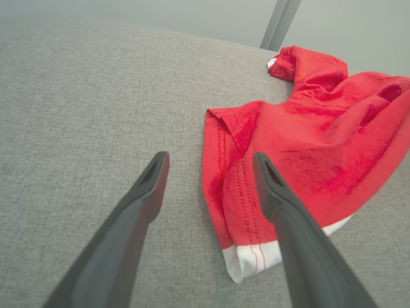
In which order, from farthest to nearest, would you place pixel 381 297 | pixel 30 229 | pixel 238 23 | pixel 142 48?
pixel 238 23 → pixel 142 48 → pixel 381 297 → pixel 30 229

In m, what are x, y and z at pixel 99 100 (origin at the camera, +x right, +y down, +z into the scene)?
(-0.097, -0.049, 0.187)

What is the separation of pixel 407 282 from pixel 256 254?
0.417 feet

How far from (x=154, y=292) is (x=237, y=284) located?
0.048 meters

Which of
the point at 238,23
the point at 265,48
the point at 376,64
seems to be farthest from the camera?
the point at 376,64

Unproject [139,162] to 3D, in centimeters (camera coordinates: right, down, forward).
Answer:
(-4.9, 0.6, 15.5)

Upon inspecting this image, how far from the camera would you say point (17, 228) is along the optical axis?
11.4 centimetres

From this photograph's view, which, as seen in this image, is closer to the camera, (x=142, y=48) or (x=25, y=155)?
(x=25, y=155)

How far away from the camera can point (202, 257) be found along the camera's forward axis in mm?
128

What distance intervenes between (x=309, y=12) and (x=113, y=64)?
26.49 inches

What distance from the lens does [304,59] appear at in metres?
0.267

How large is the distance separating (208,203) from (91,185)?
3.14 inches

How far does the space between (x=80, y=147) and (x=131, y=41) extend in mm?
196

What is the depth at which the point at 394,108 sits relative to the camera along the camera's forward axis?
7.76 inches

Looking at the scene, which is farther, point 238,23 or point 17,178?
point 238,23

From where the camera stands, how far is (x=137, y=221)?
7.2cm

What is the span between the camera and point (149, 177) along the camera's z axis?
0.090 metres

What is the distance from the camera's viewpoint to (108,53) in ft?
0.801

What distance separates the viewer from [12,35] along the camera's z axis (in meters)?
0.239

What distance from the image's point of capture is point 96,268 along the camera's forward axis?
0.057 m

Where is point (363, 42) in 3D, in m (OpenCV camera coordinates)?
(0.559, -0.393, 0.702)

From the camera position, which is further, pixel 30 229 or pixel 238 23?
pixel 238 23

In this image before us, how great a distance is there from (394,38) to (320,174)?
0.898 m
